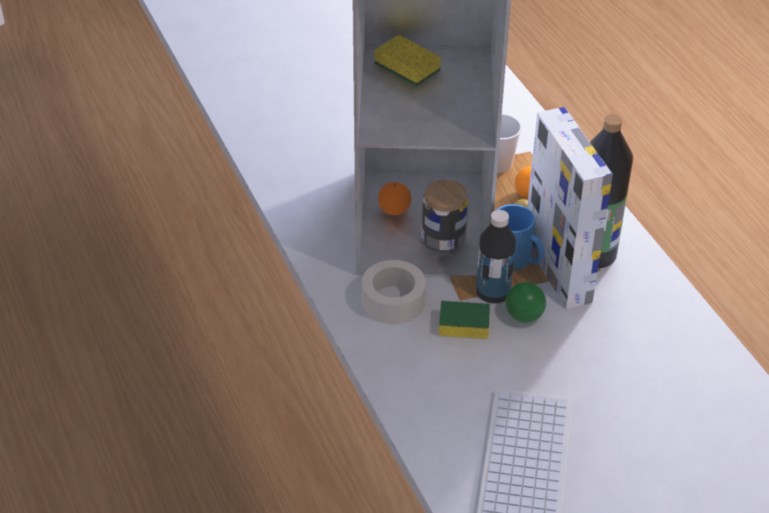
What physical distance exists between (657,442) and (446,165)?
74.5cm

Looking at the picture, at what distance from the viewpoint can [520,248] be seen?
2.527m

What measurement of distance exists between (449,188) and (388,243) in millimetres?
159

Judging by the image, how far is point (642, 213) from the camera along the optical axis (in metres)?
3.581

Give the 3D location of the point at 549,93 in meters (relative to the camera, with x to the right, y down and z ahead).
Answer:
(0.466, -0.459, 3.944)

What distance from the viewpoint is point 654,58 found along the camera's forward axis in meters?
4.067

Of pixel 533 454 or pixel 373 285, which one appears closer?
pixel 533 454

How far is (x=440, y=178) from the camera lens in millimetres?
2739

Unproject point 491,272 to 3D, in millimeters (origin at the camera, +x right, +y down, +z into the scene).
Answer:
(187, 27, 2449)

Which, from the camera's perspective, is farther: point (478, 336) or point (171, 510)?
point (171, 510)

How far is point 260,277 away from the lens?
3.404 metres

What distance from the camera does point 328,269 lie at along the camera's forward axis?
2562 millimetres

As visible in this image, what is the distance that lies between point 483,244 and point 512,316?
13.8 cm

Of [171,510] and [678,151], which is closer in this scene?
[171,510]

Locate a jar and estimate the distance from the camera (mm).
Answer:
(444, 215), 2524 mm

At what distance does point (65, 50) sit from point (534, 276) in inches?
80.65

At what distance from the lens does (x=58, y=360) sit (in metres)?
3.206

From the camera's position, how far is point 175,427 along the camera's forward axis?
306.6 cm
